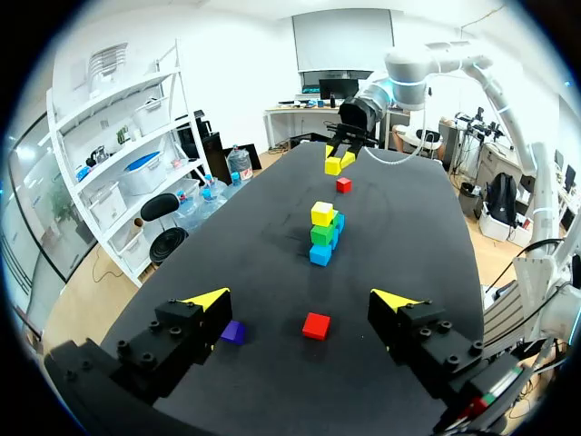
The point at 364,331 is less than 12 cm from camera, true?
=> No.
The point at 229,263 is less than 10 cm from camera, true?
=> No.
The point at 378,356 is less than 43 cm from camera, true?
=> Yes.
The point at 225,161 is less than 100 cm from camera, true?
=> No.
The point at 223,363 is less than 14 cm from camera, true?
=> No.
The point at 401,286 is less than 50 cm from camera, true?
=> Yes.
